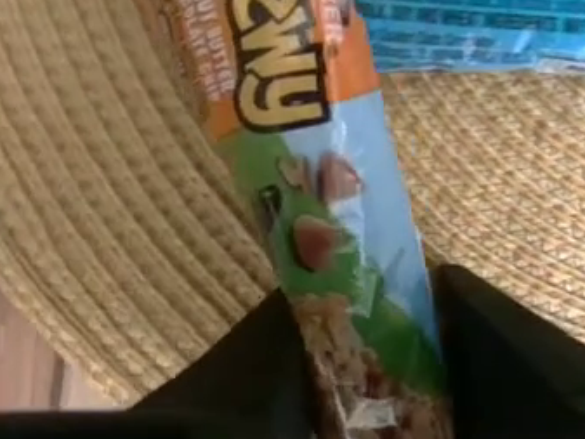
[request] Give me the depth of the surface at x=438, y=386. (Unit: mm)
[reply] 80 mm
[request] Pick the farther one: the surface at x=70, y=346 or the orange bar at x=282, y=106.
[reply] the surface at x=70, y=346
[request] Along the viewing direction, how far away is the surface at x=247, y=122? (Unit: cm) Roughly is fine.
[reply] 7 cm
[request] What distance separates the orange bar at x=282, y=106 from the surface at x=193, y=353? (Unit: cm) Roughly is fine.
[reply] 6 cm
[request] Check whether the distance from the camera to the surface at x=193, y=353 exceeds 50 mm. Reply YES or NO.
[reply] YES
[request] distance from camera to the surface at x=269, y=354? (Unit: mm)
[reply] 71 mm
